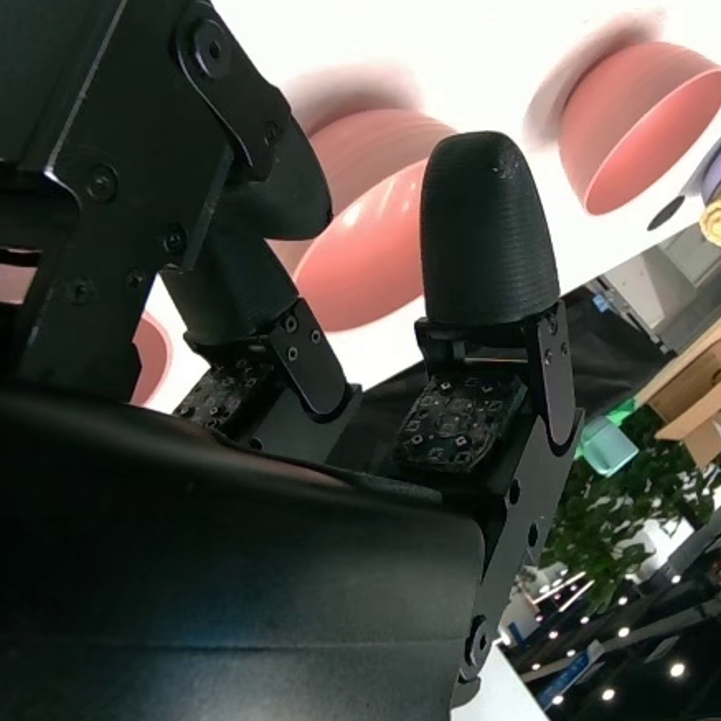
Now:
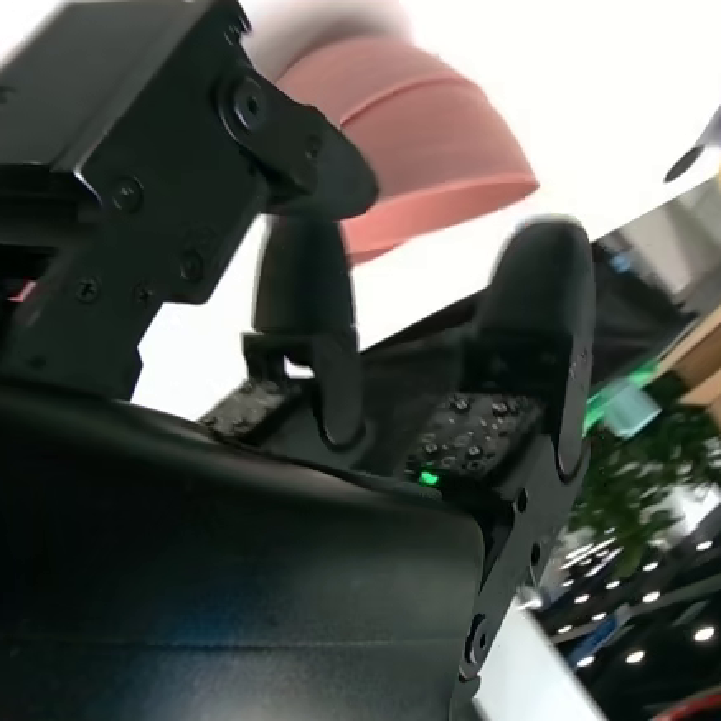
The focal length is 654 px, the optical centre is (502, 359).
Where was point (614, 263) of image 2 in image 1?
[595, 302]
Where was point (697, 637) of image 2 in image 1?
[669, 674]
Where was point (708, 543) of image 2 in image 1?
[679, 577]
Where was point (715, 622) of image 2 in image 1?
[687, 658]
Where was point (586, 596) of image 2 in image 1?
[557, 632]
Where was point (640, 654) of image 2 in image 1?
[612, 692]
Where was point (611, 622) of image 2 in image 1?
[583, 659]
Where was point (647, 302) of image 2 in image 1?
[625, 342]
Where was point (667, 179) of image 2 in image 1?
[650, 227]
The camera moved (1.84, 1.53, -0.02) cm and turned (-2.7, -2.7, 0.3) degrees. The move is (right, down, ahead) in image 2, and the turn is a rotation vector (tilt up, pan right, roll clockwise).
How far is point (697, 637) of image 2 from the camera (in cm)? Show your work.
Match in image 1: (669, 674)
Lens distortion: small
Without the rotation = (669, 674) rotated by (2.7, 2.7, -0.3) degrees = (700, 640)
Parallax in x = 700 - 697 = 3 px, too small to triangulate
Depth ≈ 471.5 cm
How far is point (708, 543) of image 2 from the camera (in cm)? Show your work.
Match in image 1: (679, 577)
Lens distortion: small
Without the rotation = (679, 577) rotated by (2.7, 2.7, -0.3) degrees = (711, 545)
Parallax in x = 711 - 708 = 3 px, too small to triangulate
Depth ≈ 468.8 cm
